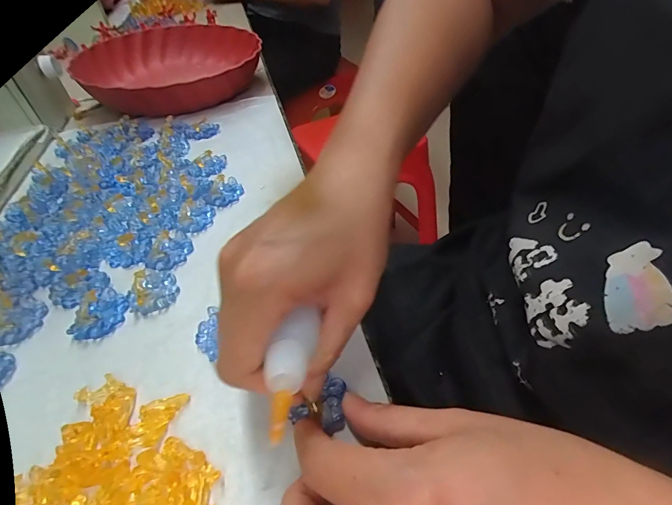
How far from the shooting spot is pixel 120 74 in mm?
536

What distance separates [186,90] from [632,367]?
459 millimetres

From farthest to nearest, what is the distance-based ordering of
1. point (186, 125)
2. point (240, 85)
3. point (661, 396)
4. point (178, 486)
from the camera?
point (240, 85) > point (186, 125) > point (178, 486) > point (661, 396)

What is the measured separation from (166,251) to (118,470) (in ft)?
0.479

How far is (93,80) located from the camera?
520 mm

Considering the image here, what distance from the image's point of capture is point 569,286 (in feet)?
0.554

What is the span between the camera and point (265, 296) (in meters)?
0.136

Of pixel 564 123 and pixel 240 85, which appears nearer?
pixel 564 123

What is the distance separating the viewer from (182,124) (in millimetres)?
430

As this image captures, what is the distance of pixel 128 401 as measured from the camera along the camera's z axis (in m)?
0.189

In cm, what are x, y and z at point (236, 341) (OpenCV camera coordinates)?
(-3.7, 3.3, 14.0)

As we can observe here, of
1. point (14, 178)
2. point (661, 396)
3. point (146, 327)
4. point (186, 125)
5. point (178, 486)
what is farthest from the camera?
point (186, 125)

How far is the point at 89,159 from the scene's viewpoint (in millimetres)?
366

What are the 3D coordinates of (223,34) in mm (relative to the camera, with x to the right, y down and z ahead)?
(-166, -322, 553)

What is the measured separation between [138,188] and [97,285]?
11.0 centimetres

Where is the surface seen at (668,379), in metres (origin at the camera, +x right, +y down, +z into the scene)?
(0.117, 0.045, 0.132)

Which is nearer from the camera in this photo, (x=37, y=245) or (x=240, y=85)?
(x=37, y=245)

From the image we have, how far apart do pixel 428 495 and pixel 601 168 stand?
0.159 metres

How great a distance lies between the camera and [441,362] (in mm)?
307

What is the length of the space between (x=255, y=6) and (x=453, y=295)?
107.0 centimetres

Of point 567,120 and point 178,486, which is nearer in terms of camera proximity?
point 178,486

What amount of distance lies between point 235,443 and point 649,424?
0.170m

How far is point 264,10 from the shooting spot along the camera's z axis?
1.027 metres
